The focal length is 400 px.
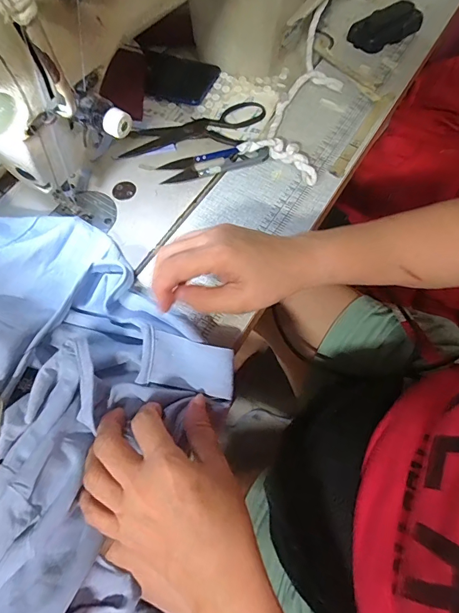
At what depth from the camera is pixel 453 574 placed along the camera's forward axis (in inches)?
9.31

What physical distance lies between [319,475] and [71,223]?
0.320 m

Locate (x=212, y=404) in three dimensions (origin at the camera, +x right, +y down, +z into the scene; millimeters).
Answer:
(-14, 75, 326)

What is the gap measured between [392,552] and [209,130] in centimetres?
42.7

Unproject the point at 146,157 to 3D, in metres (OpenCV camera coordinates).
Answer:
(-0.092, -0.168, 0.431)

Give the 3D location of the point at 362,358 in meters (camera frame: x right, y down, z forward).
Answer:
(0.164, 0.061, 0.499)

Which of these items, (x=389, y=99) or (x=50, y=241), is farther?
(x=389, y=99)

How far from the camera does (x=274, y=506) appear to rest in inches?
16.77

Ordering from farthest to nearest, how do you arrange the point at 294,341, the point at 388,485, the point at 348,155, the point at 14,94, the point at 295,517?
1. the point at 294,341
2. the point at 348,155
3. the point at 295,517
4. the point at 388,485
5. the point at 14,94

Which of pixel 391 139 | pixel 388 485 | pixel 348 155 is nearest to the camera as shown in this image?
pixel 388 485

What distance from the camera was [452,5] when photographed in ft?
1.856

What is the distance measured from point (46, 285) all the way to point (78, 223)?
0.068 m

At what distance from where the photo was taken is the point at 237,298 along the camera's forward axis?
295mm

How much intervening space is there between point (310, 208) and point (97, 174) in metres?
0.233

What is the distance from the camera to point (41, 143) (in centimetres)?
27.8

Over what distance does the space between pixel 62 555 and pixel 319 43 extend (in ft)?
2.045

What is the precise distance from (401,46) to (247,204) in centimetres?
35.5

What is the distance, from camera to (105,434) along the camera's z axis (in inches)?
10.96

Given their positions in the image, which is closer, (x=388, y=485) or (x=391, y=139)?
(x=388, y=485)

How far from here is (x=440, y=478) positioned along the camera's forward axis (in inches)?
10.97

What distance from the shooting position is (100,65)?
27.4 cm

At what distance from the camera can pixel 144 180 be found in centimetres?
42.1

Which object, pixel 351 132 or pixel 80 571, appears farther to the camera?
pixel 351 132
